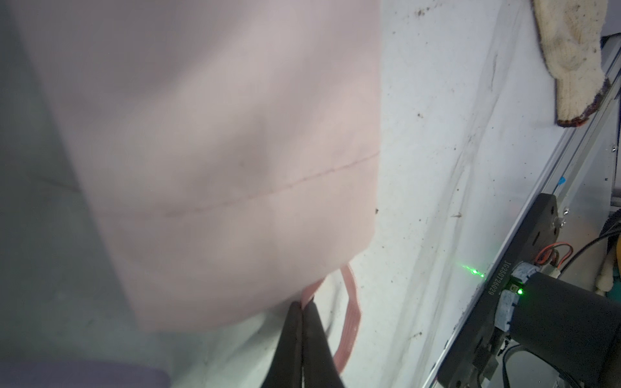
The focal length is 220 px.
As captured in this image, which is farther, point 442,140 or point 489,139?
point 489,139

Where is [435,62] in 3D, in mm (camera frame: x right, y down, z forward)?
(66, -61, 111)

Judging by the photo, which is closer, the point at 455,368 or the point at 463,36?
the point at 463,36

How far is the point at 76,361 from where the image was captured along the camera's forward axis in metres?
0.063

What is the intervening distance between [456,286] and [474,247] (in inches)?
1.28

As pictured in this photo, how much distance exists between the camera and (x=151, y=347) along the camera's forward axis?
7.2 centimetres

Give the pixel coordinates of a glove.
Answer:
[567, 50]

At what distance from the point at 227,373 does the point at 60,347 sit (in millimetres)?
53

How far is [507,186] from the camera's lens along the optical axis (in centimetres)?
17.8

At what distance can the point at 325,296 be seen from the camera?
105 mm

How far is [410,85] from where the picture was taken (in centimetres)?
10.6

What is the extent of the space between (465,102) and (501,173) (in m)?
0.078

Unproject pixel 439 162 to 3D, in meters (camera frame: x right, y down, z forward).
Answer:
(0.078, -0.016, 0.128)

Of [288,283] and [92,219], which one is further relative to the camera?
[288,283]

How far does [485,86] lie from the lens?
0.447ft

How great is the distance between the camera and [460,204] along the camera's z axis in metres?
0.148

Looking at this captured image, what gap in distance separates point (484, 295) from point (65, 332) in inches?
10.64

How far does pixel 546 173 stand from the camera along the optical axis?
212 mm
